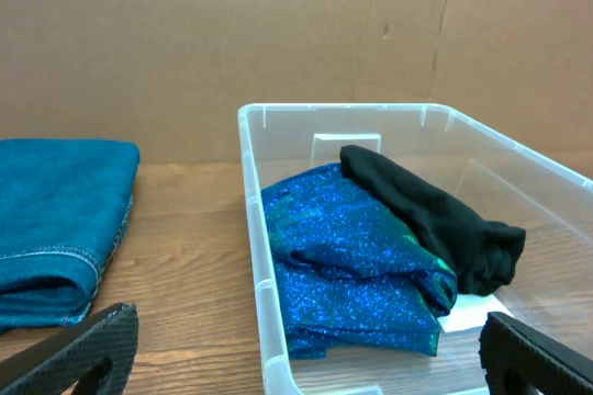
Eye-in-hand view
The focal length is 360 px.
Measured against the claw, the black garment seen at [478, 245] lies right.
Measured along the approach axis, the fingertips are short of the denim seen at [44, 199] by 259 millimeters.
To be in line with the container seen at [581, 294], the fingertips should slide 238 millimeters right.
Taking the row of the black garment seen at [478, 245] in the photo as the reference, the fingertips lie below it.
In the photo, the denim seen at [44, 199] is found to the left of the gripper.
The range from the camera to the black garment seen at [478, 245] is 305 millimeters.
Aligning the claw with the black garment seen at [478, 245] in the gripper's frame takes 146 millimeters right and 98 millimeters down.
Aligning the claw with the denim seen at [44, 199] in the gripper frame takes 275 millimeters left and 91 millimeters down.
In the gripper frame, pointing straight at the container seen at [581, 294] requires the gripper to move down.
